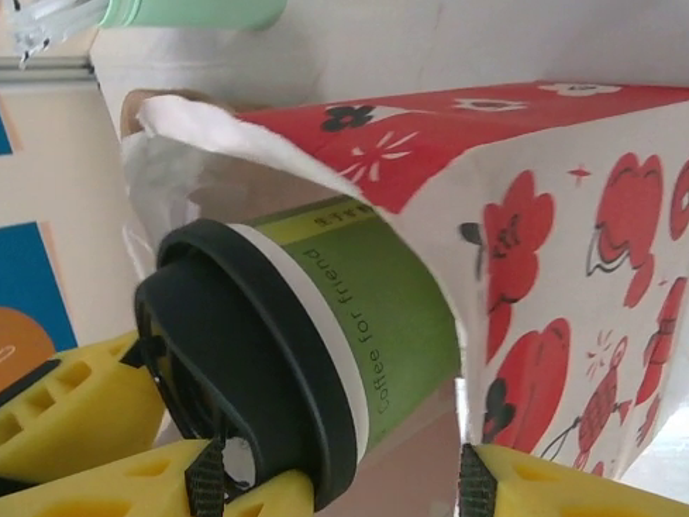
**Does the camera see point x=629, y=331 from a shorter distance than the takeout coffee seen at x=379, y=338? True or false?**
False.

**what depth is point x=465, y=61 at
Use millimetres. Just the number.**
375

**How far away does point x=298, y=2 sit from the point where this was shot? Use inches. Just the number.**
19.0

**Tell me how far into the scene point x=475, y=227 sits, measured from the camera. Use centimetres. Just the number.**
12.2

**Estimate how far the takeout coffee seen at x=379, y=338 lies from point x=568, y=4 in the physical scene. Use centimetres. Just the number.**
27.4

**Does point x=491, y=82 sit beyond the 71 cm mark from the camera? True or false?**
False.

